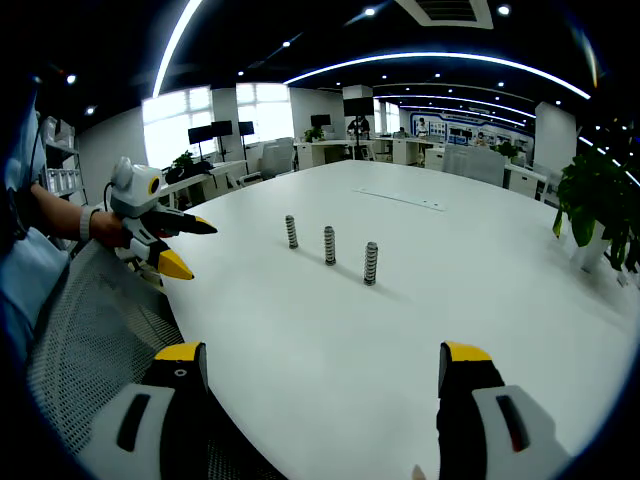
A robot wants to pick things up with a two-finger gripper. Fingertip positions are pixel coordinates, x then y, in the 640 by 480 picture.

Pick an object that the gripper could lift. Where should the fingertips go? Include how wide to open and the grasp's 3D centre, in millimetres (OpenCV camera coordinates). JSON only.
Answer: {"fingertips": [[318, 247], [342, 245]], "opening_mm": 36, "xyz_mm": [9, 1, 309]}

